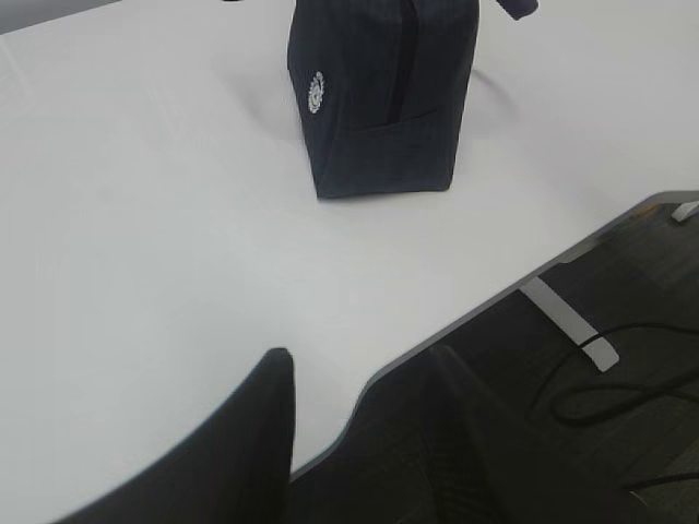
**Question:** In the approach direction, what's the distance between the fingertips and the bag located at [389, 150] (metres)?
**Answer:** 0.315

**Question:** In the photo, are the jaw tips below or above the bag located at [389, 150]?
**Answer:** below

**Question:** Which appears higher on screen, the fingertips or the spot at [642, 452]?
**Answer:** the fingertips

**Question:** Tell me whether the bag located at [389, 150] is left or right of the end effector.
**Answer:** right

